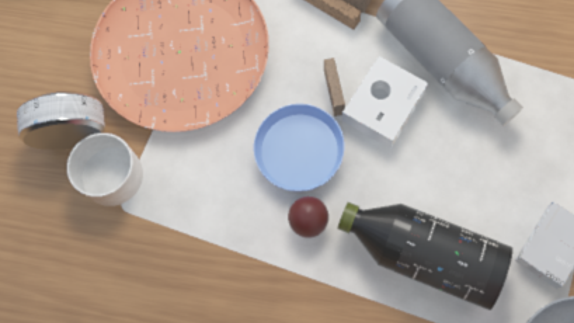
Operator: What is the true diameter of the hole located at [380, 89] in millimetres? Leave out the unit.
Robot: 23
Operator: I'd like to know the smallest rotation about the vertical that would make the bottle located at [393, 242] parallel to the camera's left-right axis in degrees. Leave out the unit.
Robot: 23
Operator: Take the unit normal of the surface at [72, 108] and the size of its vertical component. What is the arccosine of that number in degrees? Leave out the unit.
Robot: 32
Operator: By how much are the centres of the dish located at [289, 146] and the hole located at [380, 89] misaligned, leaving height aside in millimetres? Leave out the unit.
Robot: 107
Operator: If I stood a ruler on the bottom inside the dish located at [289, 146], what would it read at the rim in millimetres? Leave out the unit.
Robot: 17
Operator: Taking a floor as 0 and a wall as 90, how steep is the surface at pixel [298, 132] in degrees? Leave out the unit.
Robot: 0
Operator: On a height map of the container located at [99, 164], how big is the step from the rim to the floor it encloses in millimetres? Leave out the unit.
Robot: 43
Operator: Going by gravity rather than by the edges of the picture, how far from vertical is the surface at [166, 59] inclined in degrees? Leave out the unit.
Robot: 90
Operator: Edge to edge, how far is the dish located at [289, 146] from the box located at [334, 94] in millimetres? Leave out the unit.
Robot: 6
